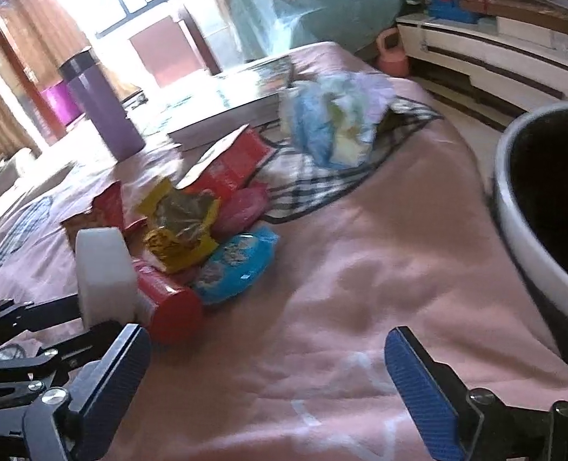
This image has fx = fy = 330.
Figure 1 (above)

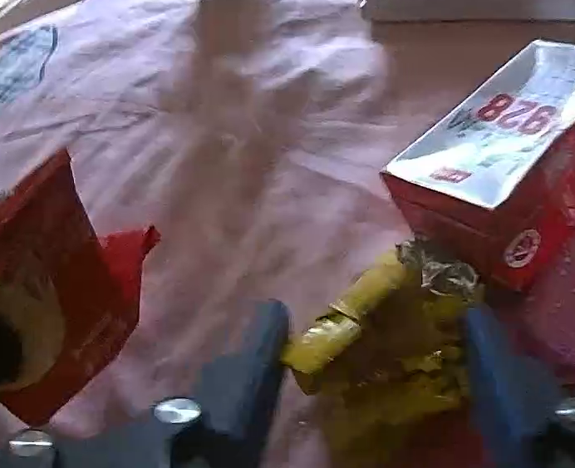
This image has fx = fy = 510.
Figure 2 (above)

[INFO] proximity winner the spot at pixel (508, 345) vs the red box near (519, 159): The spot at pixel (508, 345)
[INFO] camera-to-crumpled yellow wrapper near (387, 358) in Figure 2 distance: 11.7 cm
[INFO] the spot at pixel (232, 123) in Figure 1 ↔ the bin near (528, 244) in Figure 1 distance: 32.7 cm
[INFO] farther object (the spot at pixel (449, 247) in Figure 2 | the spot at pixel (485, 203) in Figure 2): The spot at pixel (449, 247) in Figure 2
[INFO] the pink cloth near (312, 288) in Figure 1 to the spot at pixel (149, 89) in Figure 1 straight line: 386.0 cm
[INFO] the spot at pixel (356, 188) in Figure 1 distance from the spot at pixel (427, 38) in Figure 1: 134.8 cm
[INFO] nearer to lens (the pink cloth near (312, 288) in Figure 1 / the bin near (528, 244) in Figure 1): The bin
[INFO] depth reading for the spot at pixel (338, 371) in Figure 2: 11.7 cm
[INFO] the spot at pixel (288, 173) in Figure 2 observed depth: 20.2 cm
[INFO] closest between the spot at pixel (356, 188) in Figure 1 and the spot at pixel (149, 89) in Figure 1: The spot at pixel (356, 188) in Figure 1
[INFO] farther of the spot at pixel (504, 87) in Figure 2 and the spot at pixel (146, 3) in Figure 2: The spot at pixel (146, 3) in Figure 2
